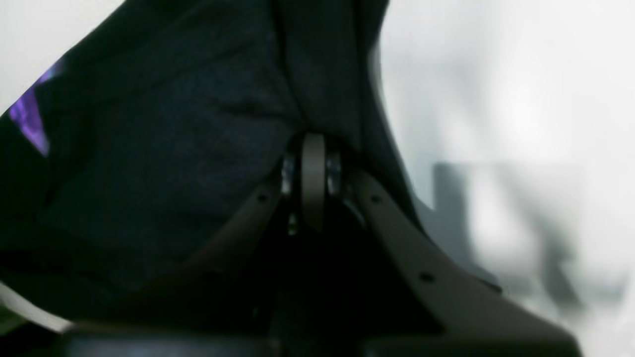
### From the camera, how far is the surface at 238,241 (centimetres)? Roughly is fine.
Around 7 cm.

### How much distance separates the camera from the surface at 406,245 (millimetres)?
Roughly 66 mm.

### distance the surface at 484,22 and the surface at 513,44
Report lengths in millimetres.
It's about 10 mm.

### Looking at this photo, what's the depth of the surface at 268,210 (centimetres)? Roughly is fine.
The camera is 8 cm from the surface at 268,210.

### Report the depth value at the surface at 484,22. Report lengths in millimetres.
Around 74 mm.

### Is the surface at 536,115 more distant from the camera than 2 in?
Yes

